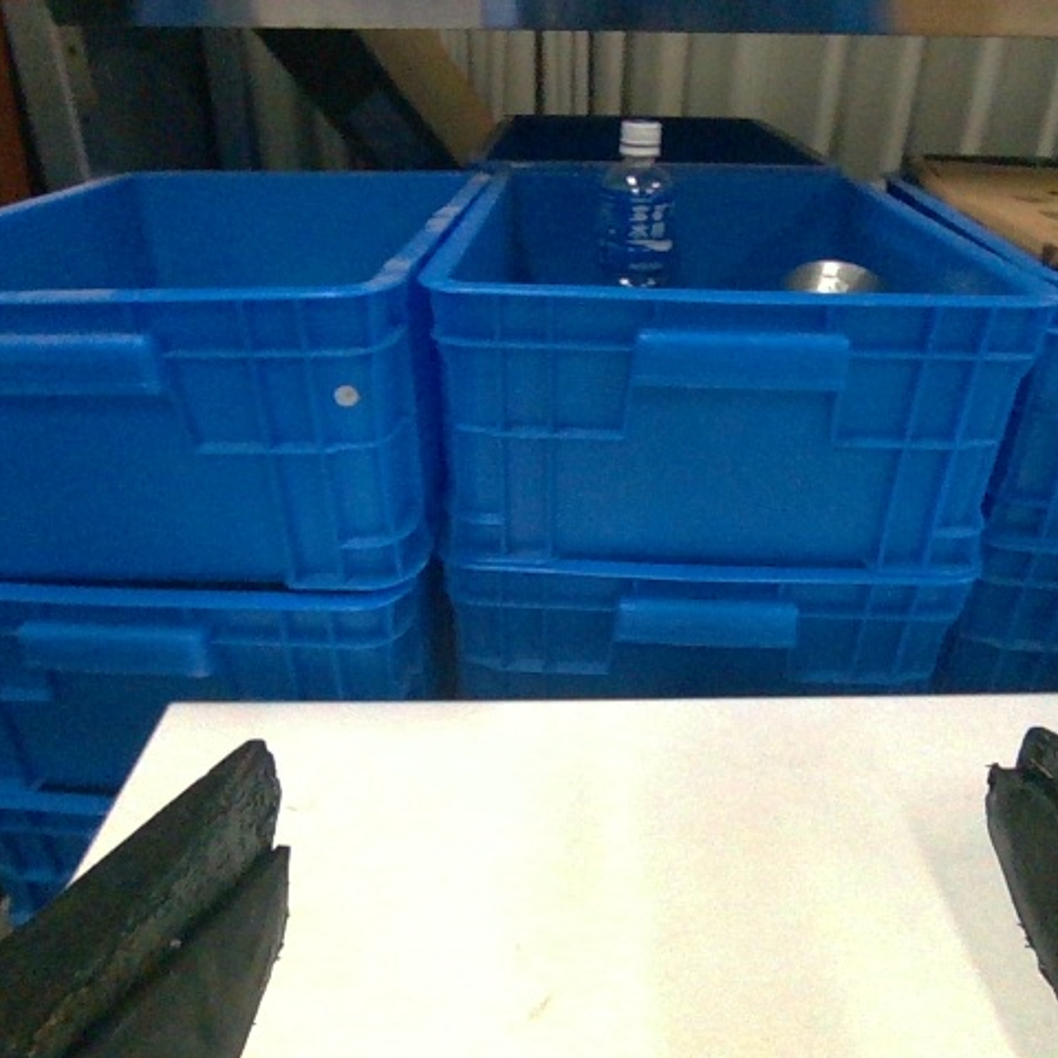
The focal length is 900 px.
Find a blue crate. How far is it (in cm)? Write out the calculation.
Pixel: (732, 419)
Edge pixels: (441, 356), (1020, 375)
Apparent span = √((1020 - 441)² + (375 - 356)²) = 579 px
Physical span ≈ 29.3 cm
Distance = focal length × physical span / apparent span = 900 × 29.3 / 579 = 45.5 cm
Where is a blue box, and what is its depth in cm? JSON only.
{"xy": [47, 684], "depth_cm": 51.0}
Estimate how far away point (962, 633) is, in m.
0.583
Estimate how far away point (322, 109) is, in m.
1.171
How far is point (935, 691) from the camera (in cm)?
60.4
